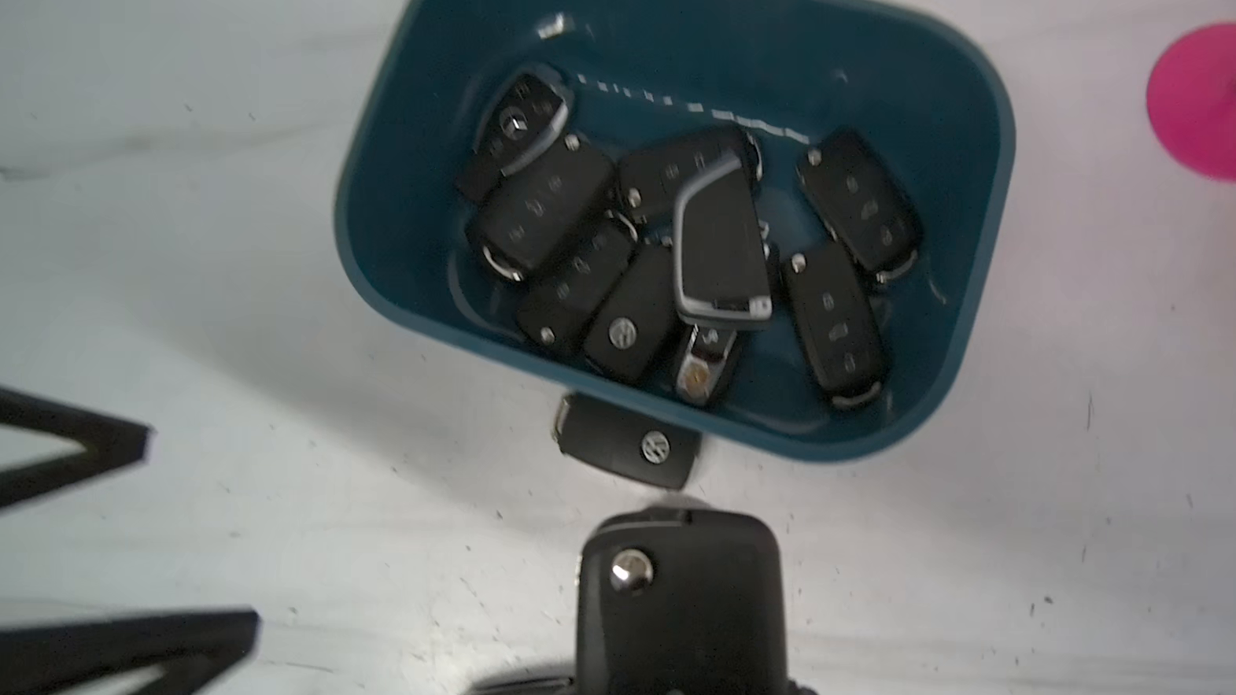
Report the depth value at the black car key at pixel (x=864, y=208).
Approximately 24.2 cm.
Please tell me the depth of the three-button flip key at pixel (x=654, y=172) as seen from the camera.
Around 25.0 cm.
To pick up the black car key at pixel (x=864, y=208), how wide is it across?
About 3.6 cm across.
